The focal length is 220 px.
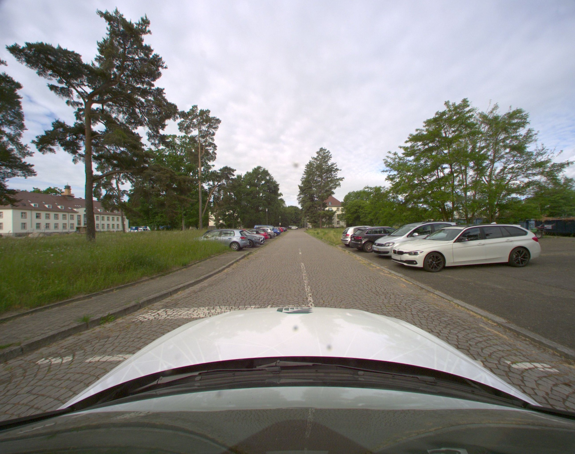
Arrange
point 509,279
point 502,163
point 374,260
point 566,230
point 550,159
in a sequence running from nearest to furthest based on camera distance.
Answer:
point 509,279
point 374,260
point 550,159
point 502,163
point 566,230

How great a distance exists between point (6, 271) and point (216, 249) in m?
7.20

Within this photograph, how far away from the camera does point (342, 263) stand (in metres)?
9.13

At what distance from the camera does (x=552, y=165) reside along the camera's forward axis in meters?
14.2

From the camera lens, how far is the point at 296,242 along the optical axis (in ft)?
70.4

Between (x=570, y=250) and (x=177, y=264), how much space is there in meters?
16.6

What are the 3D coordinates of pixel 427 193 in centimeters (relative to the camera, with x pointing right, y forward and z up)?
(1130, 1794, 266)

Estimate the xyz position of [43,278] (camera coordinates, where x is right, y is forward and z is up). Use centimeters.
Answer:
(-564, 490, -119)

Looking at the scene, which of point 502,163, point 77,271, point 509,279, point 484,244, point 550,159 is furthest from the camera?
point 502,163

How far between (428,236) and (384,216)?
1119 cm

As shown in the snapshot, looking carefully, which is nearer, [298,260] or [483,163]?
[298,260]

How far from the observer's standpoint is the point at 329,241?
20.9 metres

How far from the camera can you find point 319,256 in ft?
36.4

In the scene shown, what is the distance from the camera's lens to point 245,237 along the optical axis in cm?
1477

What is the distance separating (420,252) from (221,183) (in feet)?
206

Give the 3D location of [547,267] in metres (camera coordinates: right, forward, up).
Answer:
(8.03, 6.75, -1.28)

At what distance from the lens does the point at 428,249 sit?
7.00 m

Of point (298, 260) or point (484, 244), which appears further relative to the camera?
point (298, 260)

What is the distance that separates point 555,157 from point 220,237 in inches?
985

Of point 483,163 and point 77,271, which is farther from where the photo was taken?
point 483,163

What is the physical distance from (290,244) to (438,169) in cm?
1364

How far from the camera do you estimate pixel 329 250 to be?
1418 centimetres

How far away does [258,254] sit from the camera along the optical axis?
41.6 feet
